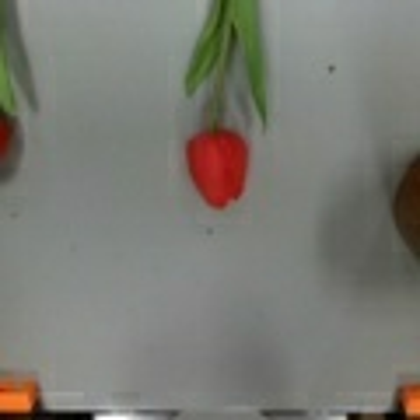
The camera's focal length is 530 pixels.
Q: What width must the gripper clear to close on the red tulip at x=218, y=159?
(A) 0.007 m
(B) 0.031 m
(C) 0.014 m
(D) 0.069 m
A: B
Q: The red tulip at x=218, y=159 from the narrow leaf at x=246, y=22, distance?
(A) 0.020 m
(B) 0.037 m
(C) 0.070 m
A: C
